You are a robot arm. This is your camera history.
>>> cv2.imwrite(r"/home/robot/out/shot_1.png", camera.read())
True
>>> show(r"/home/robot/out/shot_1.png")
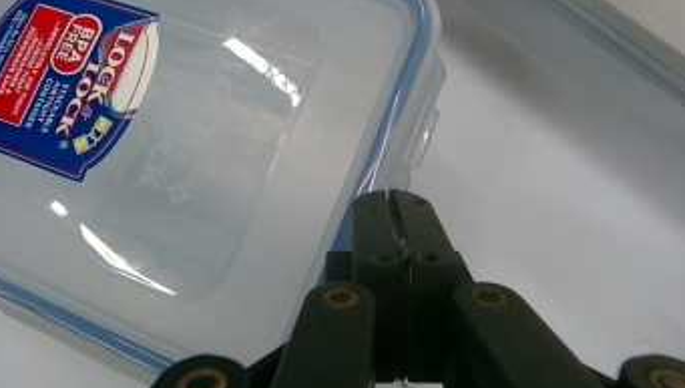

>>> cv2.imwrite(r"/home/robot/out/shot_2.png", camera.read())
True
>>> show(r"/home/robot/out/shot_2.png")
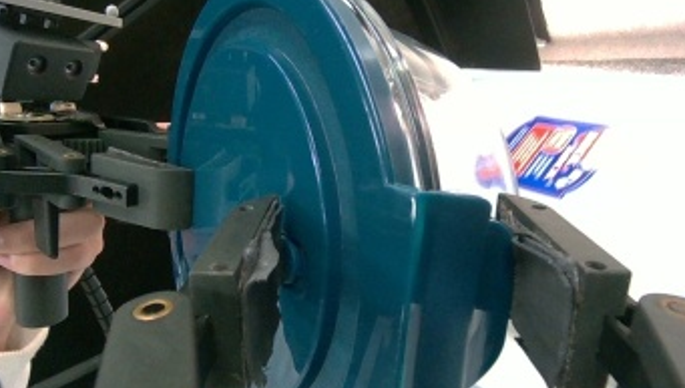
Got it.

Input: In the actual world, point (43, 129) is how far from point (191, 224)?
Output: 7.8 cm
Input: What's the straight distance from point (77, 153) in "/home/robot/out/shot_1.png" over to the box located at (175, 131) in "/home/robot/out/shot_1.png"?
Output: 2.8 cm
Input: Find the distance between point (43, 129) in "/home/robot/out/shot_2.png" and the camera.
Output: 19.6 cm
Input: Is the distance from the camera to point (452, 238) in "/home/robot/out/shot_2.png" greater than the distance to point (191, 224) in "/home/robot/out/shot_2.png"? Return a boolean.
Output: false
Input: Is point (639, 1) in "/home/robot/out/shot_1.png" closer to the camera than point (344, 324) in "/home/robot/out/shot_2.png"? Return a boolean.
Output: false
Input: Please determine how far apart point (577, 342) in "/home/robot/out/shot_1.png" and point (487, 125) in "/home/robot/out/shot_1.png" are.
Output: 9.0 cm
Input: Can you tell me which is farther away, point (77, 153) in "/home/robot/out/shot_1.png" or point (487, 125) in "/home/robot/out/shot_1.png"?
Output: point (487, 125) in "/home/robot/out/shot_1.png"
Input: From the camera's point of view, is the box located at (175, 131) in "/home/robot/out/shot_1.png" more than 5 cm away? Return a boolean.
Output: true
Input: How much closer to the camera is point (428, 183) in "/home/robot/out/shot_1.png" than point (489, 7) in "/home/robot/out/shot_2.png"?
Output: 109.2 cm
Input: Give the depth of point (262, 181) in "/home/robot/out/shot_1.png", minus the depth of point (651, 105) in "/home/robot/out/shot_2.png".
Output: -36.6 cm
